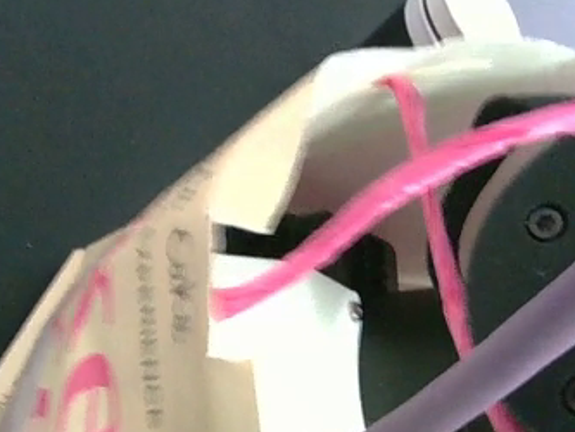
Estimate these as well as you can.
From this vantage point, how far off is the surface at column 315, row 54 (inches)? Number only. 22.3
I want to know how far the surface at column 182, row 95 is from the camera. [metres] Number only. 0.458
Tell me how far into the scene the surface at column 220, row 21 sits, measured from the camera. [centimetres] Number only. 50.8
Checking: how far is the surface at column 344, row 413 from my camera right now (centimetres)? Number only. 17.1
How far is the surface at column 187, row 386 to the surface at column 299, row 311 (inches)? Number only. 2.1
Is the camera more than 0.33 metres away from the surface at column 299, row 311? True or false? false
